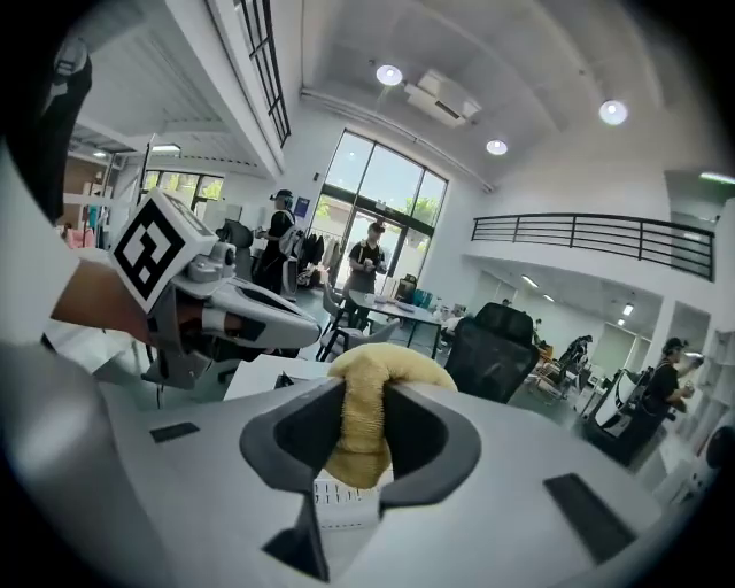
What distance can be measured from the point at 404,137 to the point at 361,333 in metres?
5.162

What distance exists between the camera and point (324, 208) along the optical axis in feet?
13.293

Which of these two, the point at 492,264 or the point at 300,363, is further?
the point at 492,264

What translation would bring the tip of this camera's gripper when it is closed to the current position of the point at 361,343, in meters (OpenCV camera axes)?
(-0.023, 0.305, 1.059)

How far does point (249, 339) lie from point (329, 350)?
1.183 metres

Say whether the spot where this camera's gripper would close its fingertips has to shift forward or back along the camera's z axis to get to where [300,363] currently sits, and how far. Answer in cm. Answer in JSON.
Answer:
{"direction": "forward", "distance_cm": 46.1}

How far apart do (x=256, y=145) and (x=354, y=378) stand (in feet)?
11.013

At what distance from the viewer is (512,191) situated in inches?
141.36

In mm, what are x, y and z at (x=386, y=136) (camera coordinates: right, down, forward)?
(559, -4171, 3707)

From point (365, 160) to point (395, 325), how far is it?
4624 millimetres

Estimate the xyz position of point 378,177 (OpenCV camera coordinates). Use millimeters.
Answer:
(345, -3071, 4156)

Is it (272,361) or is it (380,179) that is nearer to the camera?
(272,361)

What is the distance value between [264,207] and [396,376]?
14.855 feet

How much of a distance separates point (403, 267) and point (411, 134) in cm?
362.0

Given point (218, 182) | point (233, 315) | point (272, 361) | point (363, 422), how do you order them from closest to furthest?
point (363, 422), point (233, 315), point (272, 361), point (218, 182)

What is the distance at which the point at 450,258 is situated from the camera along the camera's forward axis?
4956 millimetres

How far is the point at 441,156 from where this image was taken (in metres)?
3.899

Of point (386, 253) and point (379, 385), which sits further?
point (386, 253)

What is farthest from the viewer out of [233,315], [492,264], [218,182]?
[492,264]

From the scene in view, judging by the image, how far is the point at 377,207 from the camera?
434.9cm

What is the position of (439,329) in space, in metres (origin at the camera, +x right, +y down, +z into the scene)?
(0.880, 0.443, 1.959)

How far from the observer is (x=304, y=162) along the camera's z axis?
137.58 inches

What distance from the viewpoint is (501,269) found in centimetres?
464.0

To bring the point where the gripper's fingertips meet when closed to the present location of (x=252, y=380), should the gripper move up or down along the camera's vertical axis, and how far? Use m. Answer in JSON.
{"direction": "down", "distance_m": 0.204}

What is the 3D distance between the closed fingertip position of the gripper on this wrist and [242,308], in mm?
103

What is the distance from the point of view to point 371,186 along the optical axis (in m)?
4.177

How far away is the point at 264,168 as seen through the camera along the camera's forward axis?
2646 millimetres
